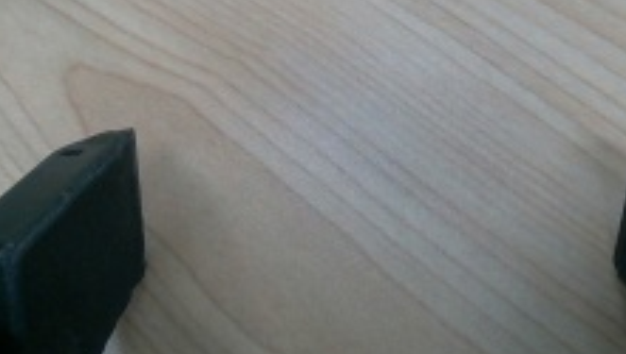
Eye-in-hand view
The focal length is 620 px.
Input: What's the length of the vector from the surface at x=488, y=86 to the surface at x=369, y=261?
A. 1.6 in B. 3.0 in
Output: A. 1.6 in
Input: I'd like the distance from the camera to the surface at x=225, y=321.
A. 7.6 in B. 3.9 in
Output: B. 3.9 in
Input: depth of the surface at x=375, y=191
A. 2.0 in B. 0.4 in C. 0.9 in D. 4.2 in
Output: D. 4.2 in
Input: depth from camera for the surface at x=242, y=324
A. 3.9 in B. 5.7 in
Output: A. 3.9 in
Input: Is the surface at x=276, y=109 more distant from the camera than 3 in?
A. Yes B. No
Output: A. Yes
